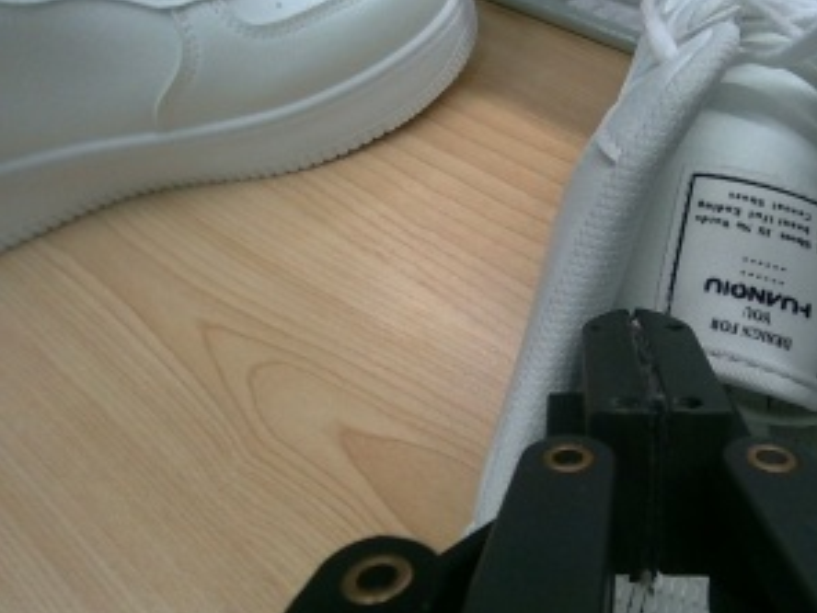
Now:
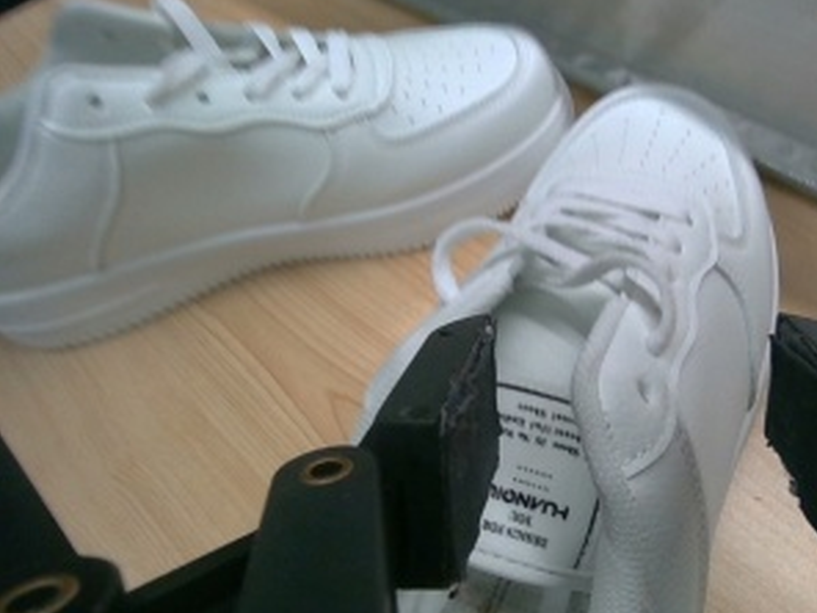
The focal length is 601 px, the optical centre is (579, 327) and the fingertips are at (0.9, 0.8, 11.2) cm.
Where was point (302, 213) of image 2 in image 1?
[157, 120]
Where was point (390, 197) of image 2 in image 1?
[266, 100]
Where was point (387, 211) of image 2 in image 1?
[267, 117]
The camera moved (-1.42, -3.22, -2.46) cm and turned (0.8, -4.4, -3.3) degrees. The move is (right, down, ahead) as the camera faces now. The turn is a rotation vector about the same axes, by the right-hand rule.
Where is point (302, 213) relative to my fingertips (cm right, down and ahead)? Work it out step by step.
Same point in image 1: (157, 120)
Lens distortion: small
Corrected for the turn = (157, 120) rotated by (-0.8, 4.4, 3.3) degrees = (236, 118)
Shift in y = 118 - 213 = -95 px
Pixels from centre = 118 - 327 = -209 px
Depth = (focal length * move down - pixels from centre * move ahead) / shift = (601 * (-3.22) - (-209) * (-2.46)) / (-95) = (-1935.22 - 514.14) / (-95) = -2449.36 / (-95) = 25.8 cm
Right of the camera = (x - centre x) * depth / focal length = (302 - 579) * 25.8 / 601 = -11.9 cm
Down from the camera = (y - centre y) * depth / focal length = (213 - 327) * 25.8 / 601 = -4.9 cm
From the fingertips = (right, down, depth) - fingertips = (-11.9, -4.9, 25.8) - (0.9, 0.8, 11.2) = (-12.8, -5.7, 14.6) cm
If I closed now, would that point be between the fingertips? no
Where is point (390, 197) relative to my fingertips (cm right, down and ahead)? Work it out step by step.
Same point in image 1: (266, 100)
Lens distortion: small
Corrected for the turn = (266, 100) rotated by (-0.8, 4.4, 3.3) degrees = (337, 102)
Shift in y = 102 - 197 = -95 px
Pixels from centre = 102 - 327 = -225 px
Depth = (focal length * move down - pixels from centre * move ahead) / shift = (601 * (-3.22) - (-225) * (-2.46)) / (-95) = (-1935.22 - 553.5) / (-95) = -2488.72 / (-95) = 26.2 cm
Right of the camera = (x - centre x) * depth / focal length = (390 - 579) * 26.2 / 601 = -8.2 cm
Down from the camera = (y - centre y) * depth / focal length = (197 - 327) * 26.2 / 601 = -5.7 cm
From the fingertips = (right, down, depth) - fingertips = (-8.2, -5.7, 26.2) - (0.9, 0.8, 11.2) = (-9.1, -6.5, 15.0) cm
If I closed now, would that point be between the fingertips? no
